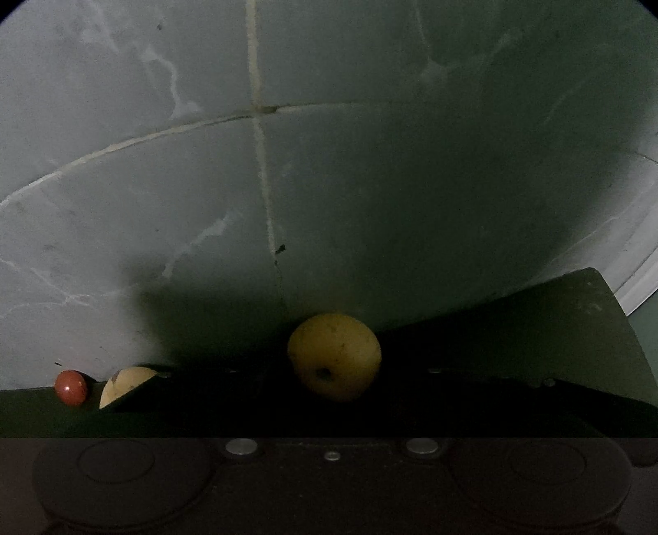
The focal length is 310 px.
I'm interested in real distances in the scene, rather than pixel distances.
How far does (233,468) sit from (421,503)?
0.117ft

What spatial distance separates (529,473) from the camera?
0.042 m

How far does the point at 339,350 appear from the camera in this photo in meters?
0.116

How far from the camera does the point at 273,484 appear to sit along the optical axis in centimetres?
4.6

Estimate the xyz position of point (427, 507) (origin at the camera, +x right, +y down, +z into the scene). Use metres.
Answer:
(0.017, 0.039, 0.040)

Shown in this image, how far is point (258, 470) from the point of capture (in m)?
0.050

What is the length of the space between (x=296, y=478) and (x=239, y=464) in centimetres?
1.2

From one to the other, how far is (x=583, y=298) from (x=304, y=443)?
278 mm

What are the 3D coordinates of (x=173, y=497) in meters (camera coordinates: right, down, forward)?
(-0.028, 0.039, 0.039)

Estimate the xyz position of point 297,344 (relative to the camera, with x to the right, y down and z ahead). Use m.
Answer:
(-0.013, 0.026, 0.121)

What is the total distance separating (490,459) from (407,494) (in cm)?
2.0

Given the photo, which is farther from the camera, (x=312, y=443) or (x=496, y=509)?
(x=312, y=443)

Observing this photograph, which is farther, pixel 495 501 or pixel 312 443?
pixel 312 443

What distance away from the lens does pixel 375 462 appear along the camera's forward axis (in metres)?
0.053

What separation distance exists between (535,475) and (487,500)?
0.013 meters

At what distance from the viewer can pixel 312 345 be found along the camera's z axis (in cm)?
11.8

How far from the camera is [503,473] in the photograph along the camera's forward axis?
0.145ft

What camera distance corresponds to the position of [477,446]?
0.054 meters

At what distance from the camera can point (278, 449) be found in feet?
0.184
